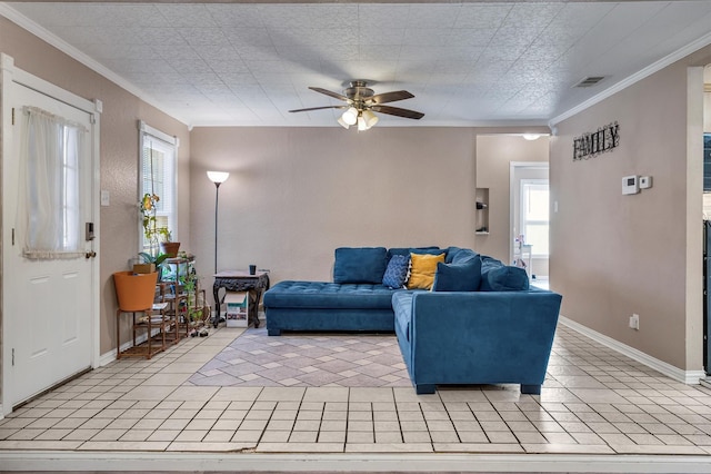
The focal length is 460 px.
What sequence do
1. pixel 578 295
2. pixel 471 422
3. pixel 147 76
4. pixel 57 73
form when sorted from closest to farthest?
1. pixel 471 422
2. pixel 57 73
3. pixel 147 76
4. pixel 578 295

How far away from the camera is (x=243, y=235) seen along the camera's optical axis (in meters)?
6.15

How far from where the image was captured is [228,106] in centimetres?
525

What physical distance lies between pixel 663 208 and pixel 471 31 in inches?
85.4

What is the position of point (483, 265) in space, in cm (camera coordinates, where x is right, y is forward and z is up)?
(116, 418, -26)

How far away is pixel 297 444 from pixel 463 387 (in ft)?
4.73

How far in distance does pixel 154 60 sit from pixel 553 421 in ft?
13.0

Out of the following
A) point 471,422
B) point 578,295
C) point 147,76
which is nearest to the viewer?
point 471,422

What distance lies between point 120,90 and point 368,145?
9.77 feet

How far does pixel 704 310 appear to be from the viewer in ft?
11.7

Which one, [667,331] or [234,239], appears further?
[234,239]

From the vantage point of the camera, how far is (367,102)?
437cm

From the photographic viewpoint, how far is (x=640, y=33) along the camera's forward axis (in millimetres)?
3230

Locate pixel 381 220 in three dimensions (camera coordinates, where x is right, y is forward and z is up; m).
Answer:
(0.35, 6.12, 0.21)

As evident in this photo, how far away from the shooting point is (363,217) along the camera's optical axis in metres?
6.12

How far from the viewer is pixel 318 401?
310cm

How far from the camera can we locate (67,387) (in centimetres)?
340

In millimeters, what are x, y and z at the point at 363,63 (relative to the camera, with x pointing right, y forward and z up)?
(70, 3875, 1450)

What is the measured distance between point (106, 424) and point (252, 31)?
8.84 feet

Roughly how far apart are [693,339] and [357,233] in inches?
147

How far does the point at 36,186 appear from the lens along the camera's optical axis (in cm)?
317

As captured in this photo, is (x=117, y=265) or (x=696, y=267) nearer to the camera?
(x=696, y=267)

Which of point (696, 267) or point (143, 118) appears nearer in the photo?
point (696, 267)
